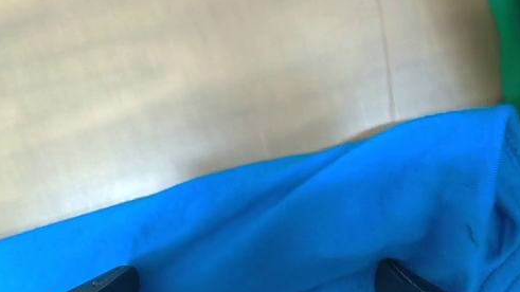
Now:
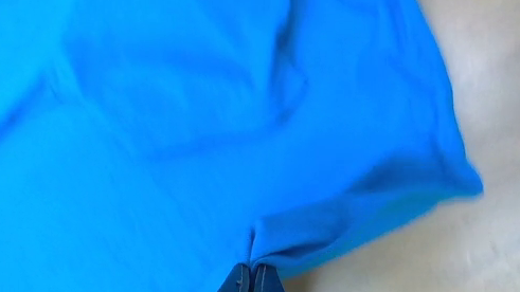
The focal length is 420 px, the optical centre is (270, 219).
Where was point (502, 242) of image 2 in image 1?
out of view
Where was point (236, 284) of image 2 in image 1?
on the gripper
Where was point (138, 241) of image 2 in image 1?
out of view
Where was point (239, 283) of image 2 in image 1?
on the gripper
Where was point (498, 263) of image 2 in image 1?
out of view
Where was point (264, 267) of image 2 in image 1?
on the gripper
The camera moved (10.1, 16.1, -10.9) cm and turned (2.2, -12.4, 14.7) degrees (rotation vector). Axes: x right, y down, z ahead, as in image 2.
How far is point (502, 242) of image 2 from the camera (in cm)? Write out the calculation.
Same point in image 1: out of view, so can't triangulate
Depth: about 23.2 cm
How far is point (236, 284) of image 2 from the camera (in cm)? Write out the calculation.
Same point in image 1: it moves with the camera, so can't triangulate
Depth: about 11.8 cm
